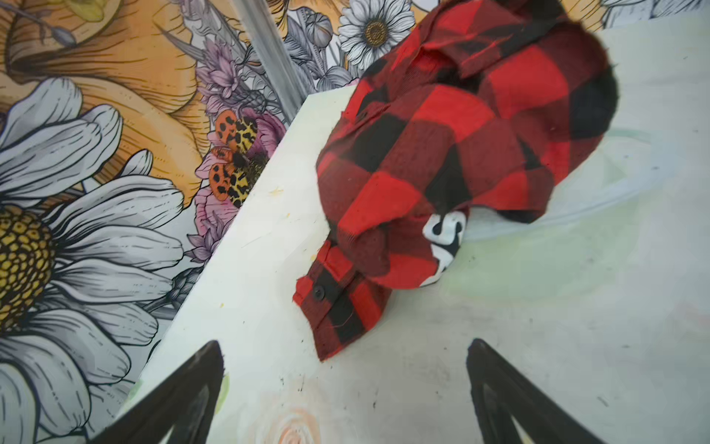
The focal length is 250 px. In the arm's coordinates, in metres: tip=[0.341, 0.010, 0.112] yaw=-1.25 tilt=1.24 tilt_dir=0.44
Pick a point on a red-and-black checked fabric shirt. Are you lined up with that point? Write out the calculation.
Red-and-black checked fabric shirt: pixel (482, 110)
Going straight down, the gripper lands at: (393, 402)
Gap right in the image ≈ 0.090 m
Gap up in the image ≈ 0.116 m
Image right, in the arm's axes = (cos(yaw), sin(yaw)) = (cos(-1.25), sin(-1.25)) = (0.315, -0.949)
Image up, in the arm's axes = (-sin(yaw), cos(yaw)) = (0.949, 0.315)
Move = gap right × image right + gap up × image up = 0.090 × (0.315, -0.949) + 0.116 × (0.949, 0.315) = (0.138, -0.049) m
New position = tip + move = (0.341, 0.010) + (0.138, -0.049) = (0.479, -0.039) m
Distance to move = √(0.138² + (-0.049)²) = 0.146 m
Lined up (within 0.02 m)? 0.146 ≥ 0.02, so no
